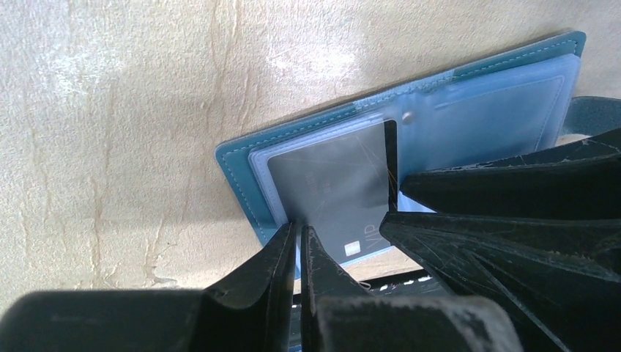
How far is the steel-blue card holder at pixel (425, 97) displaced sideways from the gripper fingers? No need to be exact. From here, 5 centimeters to the right.
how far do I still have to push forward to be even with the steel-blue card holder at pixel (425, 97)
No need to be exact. About 3 centimeters along the axis.
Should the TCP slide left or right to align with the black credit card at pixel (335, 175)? The answer is right.
